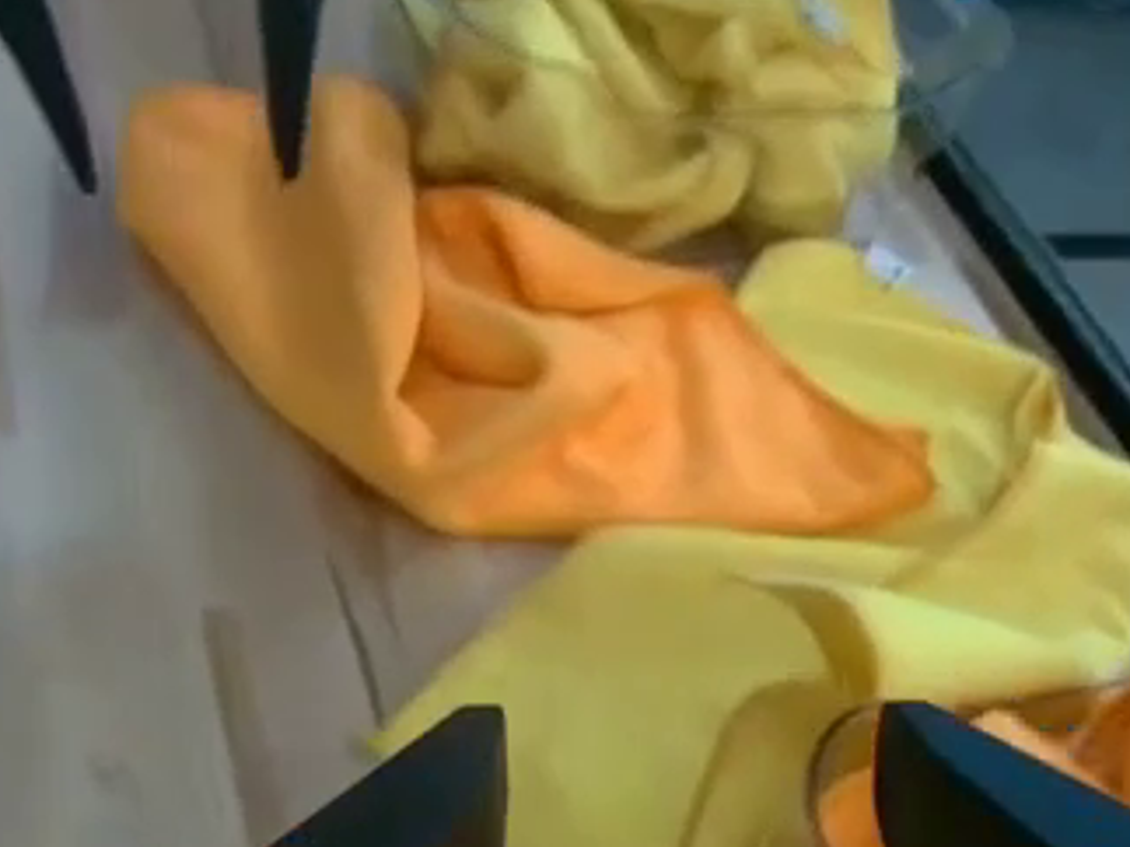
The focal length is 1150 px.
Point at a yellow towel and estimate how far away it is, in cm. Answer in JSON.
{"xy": [676, 659], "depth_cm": 38.5}
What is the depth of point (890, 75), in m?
0.467
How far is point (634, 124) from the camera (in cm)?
44.5
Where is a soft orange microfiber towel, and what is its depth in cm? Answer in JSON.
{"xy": [537, 379], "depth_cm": 38.3}
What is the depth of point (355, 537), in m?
0.384
